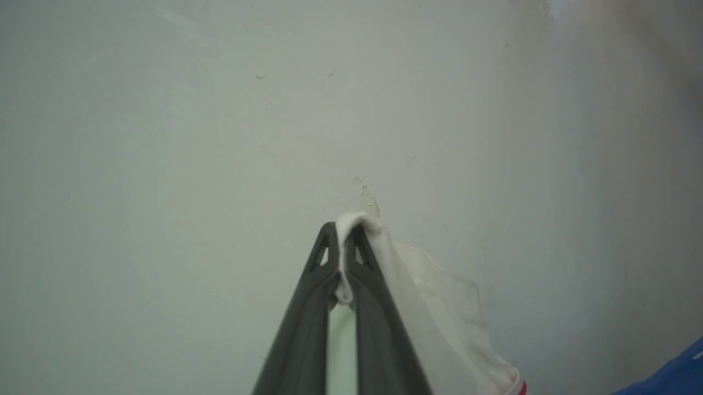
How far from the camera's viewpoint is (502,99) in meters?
0.385

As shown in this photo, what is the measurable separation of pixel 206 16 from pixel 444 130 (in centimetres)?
32.5

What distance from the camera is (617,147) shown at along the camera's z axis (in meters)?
0.419

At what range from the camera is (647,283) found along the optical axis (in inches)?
15.15

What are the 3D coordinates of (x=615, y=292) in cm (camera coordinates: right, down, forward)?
(37.9, 11.9, 36.9)

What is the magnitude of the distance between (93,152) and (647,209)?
0.757 meters

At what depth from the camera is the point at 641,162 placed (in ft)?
1.404

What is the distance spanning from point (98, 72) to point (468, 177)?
1.446 feet

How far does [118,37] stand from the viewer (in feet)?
0.932

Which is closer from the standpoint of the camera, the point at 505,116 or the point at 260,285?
the point at 260,285

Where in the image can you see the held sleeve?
[439, 312]

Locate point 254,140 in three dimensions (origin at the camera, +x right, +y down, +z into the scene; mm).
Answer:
(-108, -77, 296)

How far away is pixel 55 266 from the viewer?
0.797 ft

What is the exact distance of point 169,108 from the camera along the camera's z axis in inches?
11.11

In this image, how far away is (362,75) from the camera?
1.123 ft

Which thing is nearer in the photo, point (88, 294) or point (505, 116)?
point (88, 294)

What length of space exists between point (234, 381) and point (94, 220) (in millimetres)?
205
